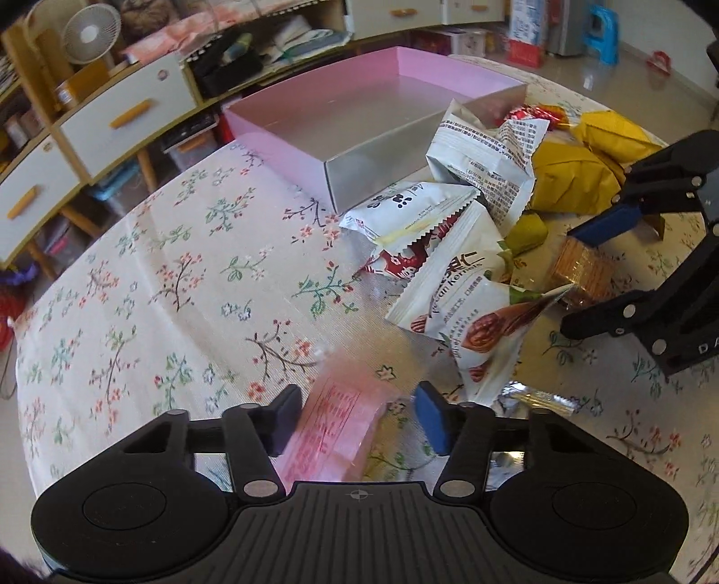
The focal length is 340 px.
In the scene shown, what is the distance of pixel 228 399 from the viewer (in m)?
0.18

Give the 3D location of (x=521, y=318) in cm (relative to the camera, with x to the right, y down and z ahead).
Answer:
(6.8, 0.3, 13.2)

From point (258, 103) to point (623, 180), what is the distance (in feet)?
1.19

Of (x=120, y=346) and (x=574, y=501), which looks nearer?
(x=574, y=501)

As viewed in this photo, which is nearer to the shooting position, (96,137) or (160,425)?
(160,425)

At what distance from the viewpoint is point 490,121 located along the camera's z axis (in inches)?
10.40

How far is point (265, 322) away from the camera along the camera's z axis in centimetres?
20.0

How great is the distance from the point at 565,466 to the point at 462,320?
0.279ft

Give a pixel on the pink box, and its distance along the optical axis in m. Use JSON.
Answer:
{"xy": [360, 117], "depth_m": 0.316}

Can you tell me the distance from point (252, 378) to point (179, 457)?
0.380ft

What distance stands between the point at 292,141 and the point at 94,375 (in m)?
0.28

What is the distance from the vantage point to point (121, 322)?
0.22 m

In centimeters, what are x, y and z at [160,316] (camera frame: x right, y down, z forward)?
(-14.5, 0.4, 21.3)

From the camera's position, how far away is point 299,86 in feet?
1.04

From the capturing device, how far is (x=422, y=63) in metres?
0.34

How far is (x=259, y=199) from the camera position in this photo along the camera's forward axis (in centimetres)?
26.3

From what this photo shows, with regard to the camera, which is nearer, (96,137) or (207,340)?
(207,340)

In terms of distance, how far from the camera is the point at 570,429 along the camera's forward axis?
7.8 centimetres

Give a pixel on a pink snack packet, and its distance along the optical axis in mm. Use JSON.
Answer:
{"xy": [334, 431], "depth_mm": 131}
